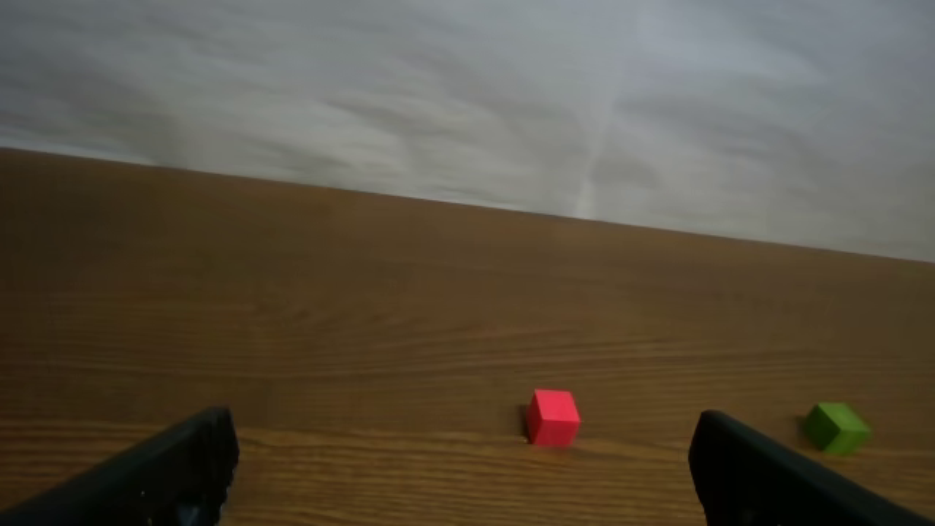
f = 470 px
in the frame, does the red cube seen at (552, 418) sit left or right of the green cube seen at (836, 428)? left
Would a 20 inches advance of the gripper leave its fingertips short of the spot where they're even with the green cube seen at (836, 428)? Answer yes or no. no
